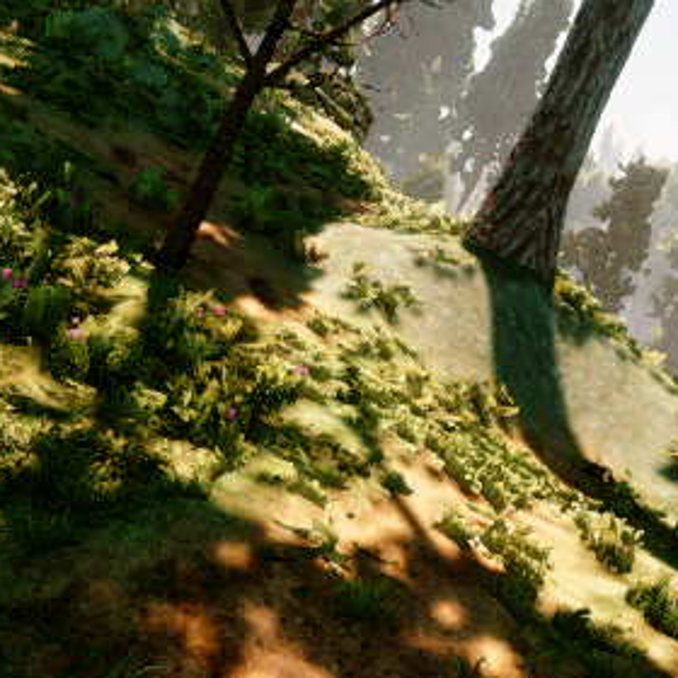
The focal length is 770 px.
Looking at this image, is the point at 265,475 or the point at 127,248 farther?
the point at 127,248

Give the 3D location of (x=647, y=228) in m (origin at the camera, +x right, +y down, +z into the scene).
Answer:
(26.64, -9.42, 62.66)

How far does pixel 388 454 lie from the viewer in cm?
531

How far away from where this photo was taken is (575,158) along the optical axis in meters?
8.25

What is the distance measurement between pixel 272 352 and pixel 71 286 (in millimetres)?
1412

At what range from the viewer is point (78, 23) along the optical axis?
11.8 meters

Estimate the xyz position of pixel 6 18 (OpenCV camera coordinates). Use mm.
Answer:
(-4744, -4733, 11764)

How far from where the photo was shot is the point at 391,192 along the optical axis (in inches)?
546

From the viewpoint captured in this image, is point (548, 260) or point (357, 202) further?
point (357, 202)

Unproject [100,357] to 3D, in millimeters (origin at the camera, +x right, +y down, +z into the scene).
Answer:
(-1297, 64, 4756)

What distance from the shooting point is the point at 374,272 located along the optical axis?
7.88 metres

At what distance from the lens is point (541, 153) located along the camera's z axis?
27.0 feet

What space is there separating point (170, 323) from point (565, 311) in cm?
475

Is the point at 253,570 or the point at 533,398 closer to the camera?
the point at 253,570

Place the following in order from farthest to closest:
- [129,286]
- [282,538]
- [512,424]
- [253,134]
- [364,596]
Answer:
[253,134]
[512,424]
[129,286]
[282,538]
[364,596]

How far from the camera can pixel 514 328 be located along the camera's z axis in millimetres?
7876

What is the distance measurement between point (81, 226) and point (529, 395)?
13.7 ft

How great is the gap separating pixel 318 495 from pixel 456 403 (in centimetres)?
229

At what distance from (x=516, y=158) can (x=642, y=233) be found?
5967 centimetres

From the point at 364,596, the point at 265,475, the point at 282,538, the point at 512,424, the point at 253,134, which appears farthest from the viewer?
the point at 253,134

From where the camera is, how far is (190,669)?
130 inches

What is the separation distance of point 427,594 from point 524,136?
19.2 feet

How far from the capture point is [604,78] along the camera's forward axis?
8.10m
